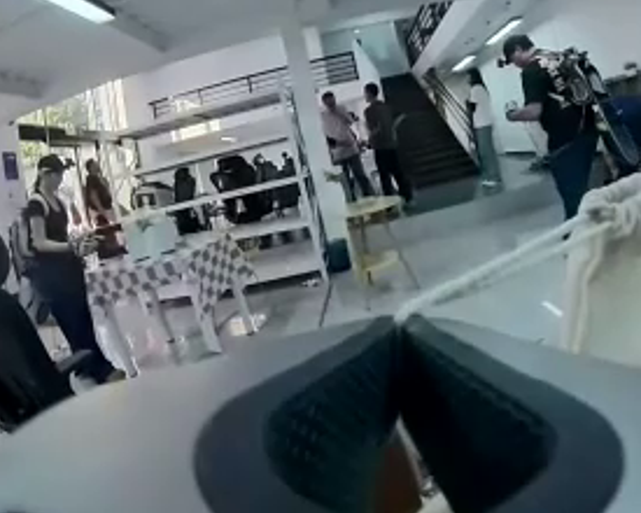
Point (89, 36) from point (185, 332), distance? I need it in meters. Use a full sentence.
A string stretched from point (89, 36) to point (185, 332) would measure 2.96 meters.

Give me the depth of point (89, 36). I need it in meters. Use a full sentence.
Point (89, 36) has a depth from the camera of 2.85 meters.

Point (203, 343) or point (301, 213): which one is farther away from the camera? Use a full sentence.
Of point (203, 343) and point (301, 213), the more remote from the camera is point (301, 213).

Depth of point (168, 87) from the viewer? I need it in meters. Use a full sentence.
Point (168, 87) lies at roughly 4.97 meters from the camera.

